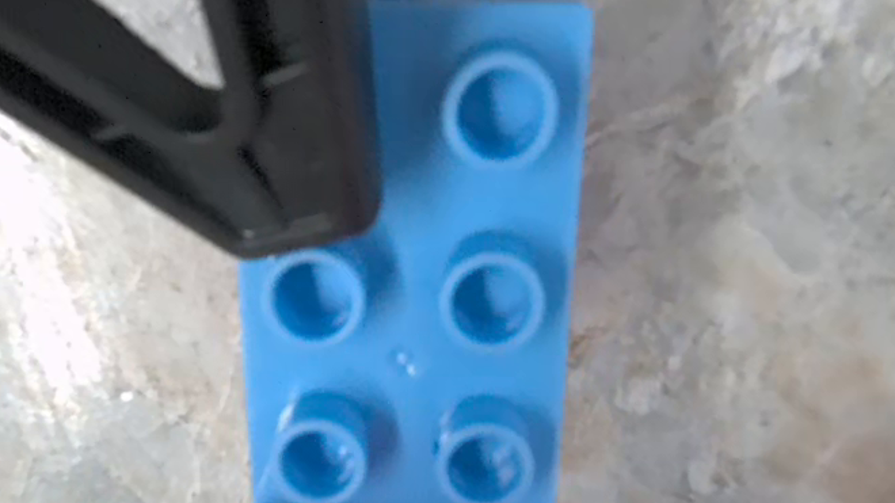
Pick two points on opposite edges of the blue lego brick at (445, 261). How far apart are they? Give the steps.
Physical span ≈ 2.4 cm
Edges: (306, 252), (571, 270)
Apparent span = sqrt((571 - 306)^2 + (270 - 252)^2) = 266 px
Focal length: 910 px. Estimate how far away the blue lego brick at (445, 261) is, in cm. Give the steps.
Depth = focal length * physical span / apparent span = 910 * 2.4 / 266 = 8.2 cm
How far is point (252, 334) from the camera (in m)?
0.087
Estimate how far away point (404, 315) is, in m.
0.086
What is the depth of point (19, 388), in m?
0.135
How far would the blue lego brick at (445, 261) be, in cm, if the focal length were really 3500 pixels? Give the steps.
Depth = focal length * physical span / apparent span = 3500 * 2.4 / 266 = 31.6 cm
